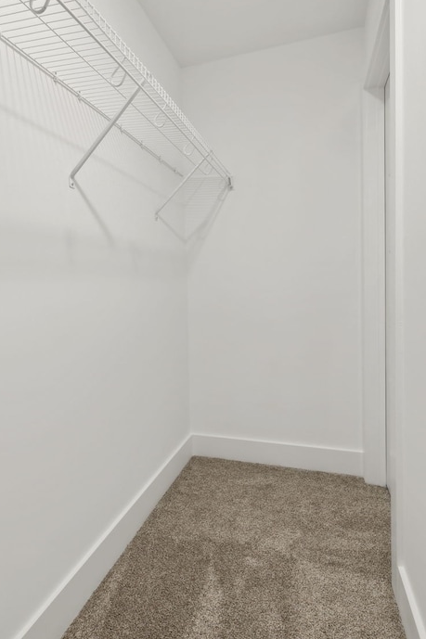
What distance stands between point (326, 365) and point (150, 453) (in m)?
1.12

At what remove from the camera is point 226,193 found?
2540mm

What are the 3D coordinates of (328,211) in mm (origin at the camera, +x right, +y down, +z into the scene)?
(661, -626, 2397)

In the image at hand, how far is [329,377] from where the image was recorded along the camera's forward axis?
2489 millimetres

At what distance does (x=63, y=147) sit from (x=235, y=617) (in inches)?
66.5

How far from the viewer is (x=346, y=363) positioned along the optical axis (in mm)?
2452

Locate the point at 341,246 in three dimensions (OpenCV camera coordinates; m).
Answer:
(0.73, -0.43, 2.40)

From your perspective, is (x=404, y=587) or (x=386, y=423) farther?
(x=386, y=423)

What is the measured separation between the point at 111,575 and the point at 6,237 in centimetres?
133

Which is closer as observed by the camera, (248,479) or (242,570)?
(242,570)

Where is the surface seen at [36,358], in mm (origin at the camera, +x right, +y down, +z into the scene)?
(-539, 117, 1247)

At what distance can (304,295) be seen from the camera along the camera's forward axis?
8.15 feet

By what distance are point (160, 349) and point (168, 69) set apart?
1.63m

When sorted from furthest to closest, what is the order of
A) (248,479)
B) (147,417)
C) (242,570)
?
(248,479) > (147,417) > (242,570)

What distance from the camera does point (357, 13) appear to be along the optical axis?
2.14 m

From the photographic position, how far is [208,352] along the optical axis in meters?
2.69

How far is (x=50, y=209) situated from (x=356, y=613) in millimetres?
1690

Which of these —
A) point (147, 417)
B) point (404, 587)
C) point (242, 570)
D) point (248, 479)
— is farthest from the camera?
point (248, 479)

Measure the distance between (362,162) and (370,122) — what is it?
0.20m

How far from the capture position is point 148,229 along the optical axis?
2079 mm

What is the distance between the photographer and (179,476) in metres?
2.45

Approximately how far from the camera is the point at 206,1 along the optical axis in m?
1.97

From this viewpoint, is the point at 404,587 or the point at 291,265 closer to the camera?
the point at 404,587
